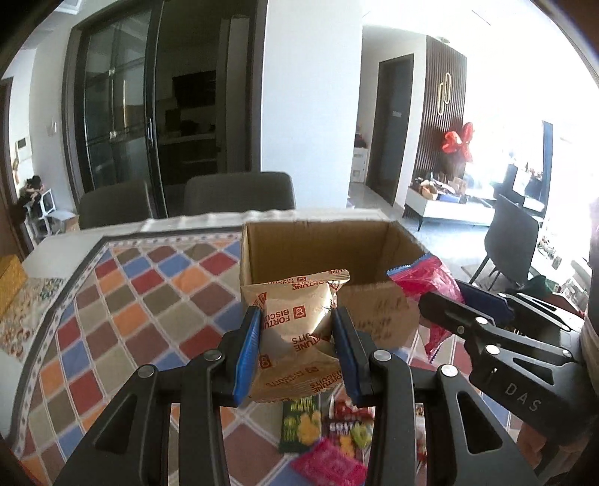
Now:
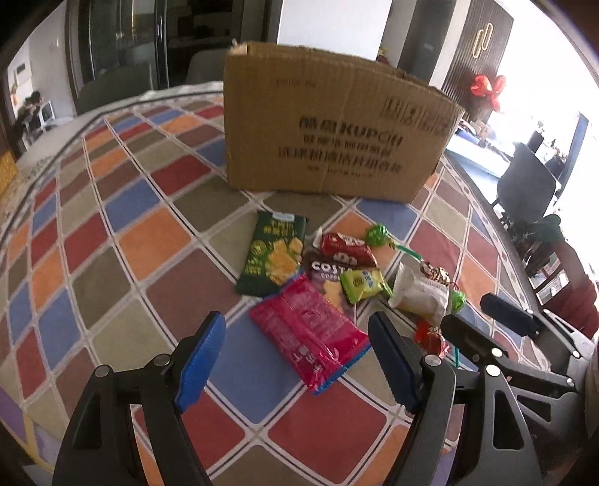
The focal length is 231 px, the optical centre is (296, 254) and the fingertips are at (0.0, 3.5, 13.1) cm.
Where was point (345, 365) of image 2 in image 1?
out of view
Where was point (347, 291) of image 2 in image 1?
[356, 441]
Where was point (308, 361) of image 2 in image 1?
out of view
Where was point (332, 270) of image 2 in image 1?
[344, 427]
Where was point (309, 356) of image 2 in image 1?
out of view
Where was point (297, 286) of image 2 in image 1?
[322, 446]
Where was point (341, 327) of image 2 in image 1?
[354, 468]
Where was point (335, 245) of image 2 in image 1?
[345, 412]
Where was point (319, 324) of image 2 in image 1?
[339, 469]
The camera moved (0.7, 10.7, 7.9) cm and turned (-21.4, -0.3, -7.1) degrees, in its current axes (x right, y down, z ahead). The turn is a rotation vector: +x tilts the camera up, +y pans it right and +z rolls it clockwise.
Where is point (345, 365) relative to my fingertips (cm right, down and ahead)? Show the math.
Match in image 1: out of view, so can't triangulate
Depth by eye ≈ 14.0 cm
Right of the camera ≈ 3.3 cm
Down from the camera ≈ 7.5 cm
Offset = (right, down, depth) − fingertips = (3.3, 7.5, 14.0) − (0.0, 3.5, 13.1) = (3.3, 4.0, 0.9) cm
Would the fingertips close on that exact spot? no
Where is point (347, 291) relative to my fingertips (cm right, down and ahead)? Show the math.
Match in image 1: (356, 441)
Lens distortion: too large to triangulate
Depth by eye ≈ 18.0 cm
Right of the camera = (x − centre x) × depth / focal length = (347 − 296) × 18.0 / 231 = 4.0 cm
Down from the camera = (y − centre y) × depth / focal length = (291 − 254) × 18.0 / 231 = 2.9 cm
Offset = (right, down, depth) − fingertips = (4.0, 2.9, 18.0) − (0.0, 3.5, 13.1) = (4.0, -0.6, 4.9) cm
Would the fingertips close on that exact spot? no
